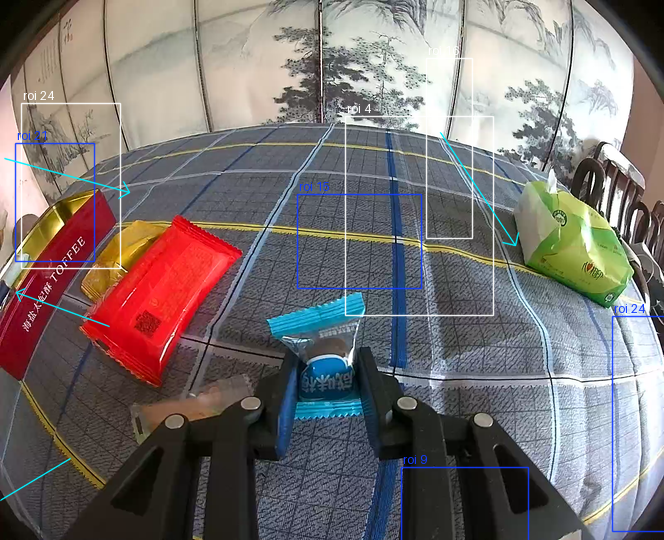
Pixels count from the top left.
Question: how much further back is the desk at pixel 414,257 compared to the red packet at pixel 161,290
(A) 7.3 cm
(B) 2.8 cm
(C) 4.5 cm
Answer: (C) 4.5 cm

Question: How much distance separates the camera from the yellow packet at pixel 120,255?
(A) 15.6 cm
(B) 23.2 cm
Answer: (A) 15.6 cm

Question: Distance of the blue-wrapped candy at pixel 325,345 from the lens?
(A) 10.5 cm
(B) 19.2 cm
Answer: (A) 10.5 cm

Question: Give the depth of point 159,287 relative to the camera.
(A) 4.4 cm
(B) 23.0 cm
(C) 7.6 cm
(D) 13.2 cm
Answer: (D) 13.2 cm

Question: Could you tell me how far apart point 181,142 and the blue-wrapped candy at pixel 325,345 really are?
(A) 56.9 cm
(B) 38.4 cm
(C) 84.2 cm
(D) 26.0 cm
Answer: (A) 56.9 cm

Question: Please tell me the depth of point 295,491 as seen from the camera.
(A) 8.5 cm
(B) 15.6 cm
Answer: (A) 8.5 cm

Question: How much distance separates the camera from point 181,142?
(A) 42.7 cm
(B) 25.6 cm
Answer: (A) 42.7 cm

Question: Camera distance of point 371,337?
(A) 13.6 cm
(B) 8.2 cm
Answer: (A) 13.6 cm

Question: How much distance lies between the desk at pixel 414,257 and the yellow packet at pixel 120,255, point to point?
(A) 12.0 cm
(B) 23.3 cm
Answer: (B) 23.3 cm

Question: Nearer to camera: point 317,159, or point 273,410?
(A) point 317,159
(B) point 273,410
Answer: (B) point 273,410

